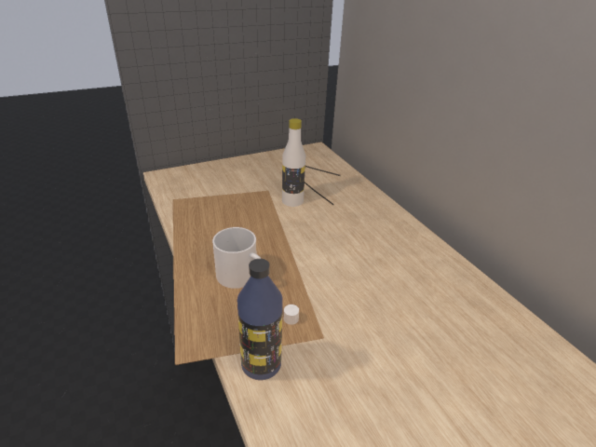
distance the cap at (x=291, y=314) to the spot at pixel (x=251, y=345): 150 mm
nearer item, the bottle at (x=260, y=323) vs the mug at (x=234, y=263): The bottle
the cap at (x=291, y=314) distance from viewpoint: 796 mm
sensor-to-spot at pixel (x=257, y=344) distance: 653 mm
